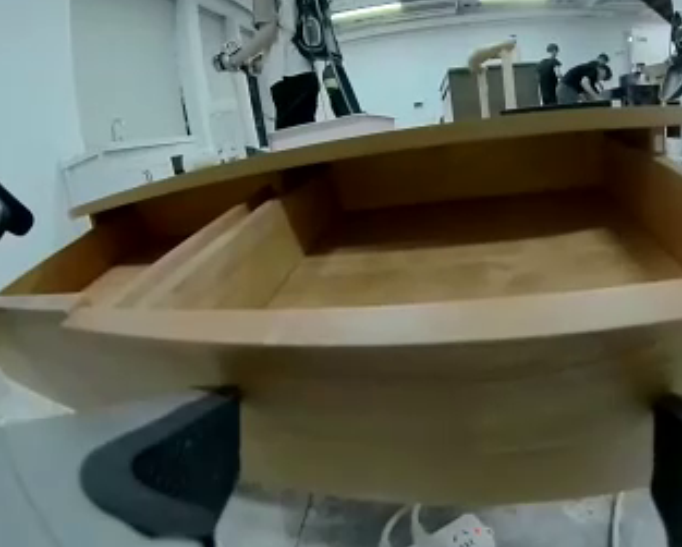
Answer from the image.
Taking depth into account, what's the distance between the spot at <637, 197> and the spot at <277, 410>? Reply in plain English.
I'd say 30.9 cm.

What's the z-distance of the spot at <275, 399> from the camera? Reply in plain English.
It's roughly 11.0 cm from the lens.

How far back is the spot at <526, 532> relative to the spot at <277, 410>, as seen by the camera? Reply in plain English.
19.2 cm more distance.

